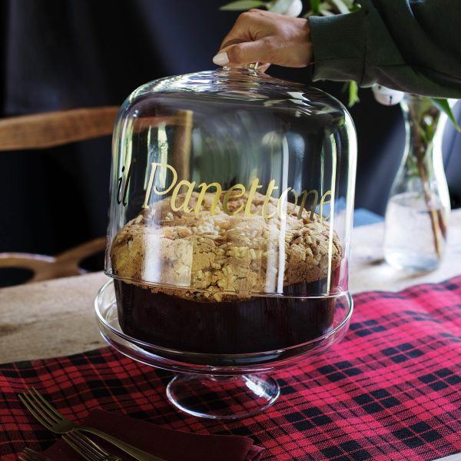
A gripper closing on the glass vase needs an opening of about 3.1 inches.
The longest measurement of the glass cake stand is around 9.2 inches.
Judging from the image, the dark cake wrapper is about 8.0 inches long.
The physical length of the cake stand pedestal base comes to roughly 4.5 inches.
